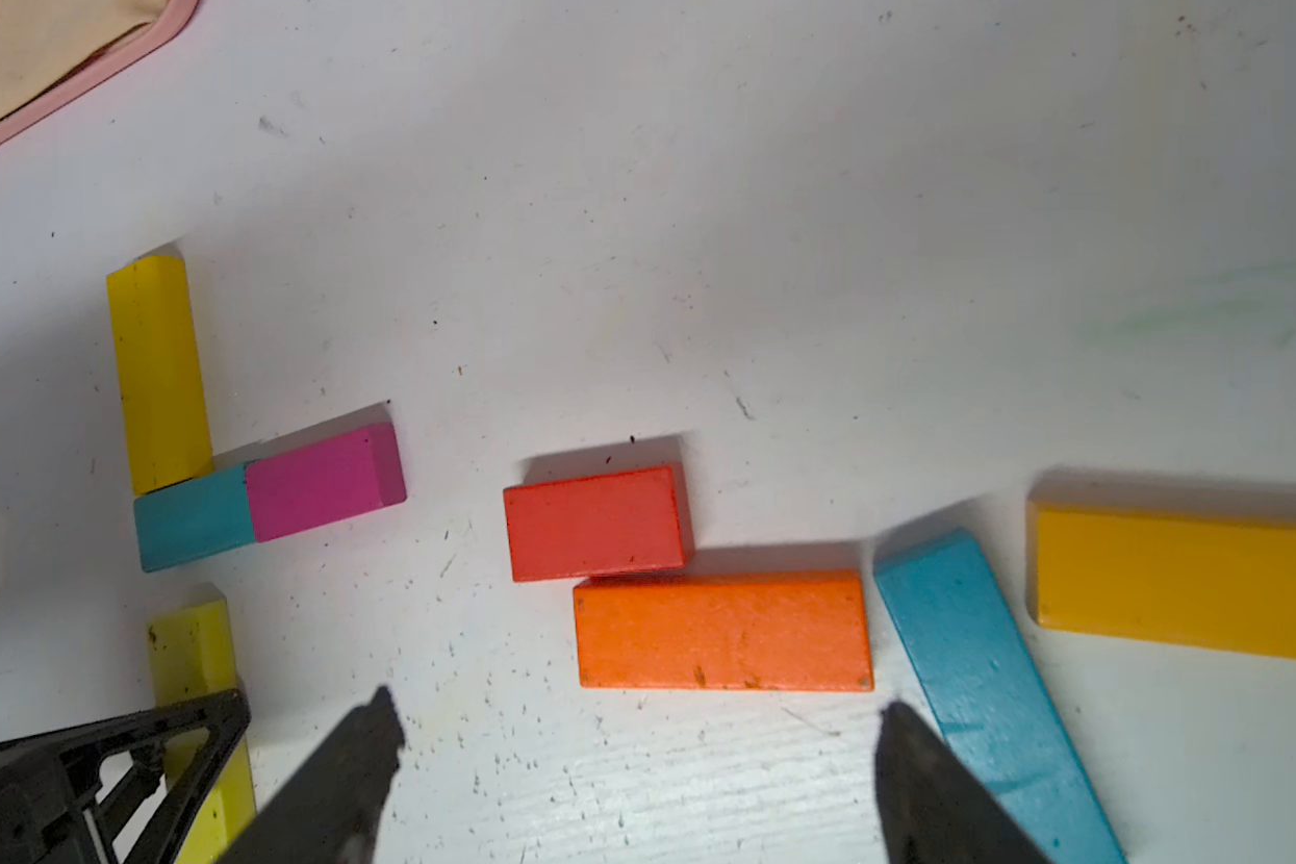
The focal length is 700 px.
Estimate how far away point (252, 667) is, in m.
0.282
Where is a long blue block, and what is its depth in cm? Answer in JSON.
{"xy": [1005, 708], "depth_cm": 18.8}
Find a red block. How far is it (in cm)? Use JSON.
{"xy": [593, 523], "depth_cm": 22.5}
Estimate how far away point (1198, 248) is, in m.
0.191
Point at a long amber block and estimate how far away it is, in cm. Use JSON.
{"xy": [1262, 593], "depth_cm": 17.0}
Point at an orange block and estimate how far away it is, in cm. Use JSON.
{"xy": [723, 630], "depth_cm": 21.1}
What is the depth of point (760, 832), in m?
0.217
